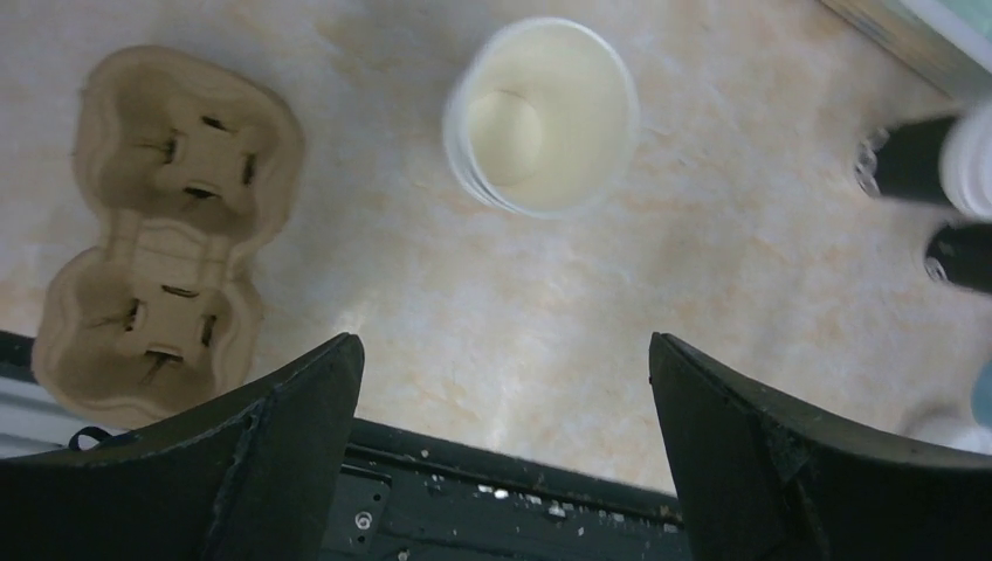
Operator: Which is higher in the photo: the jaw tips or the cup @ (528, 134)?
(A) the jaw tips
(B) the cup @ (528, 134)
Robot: B
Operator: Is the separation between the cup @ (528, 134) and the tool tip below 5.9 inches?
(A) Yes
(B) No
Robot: B
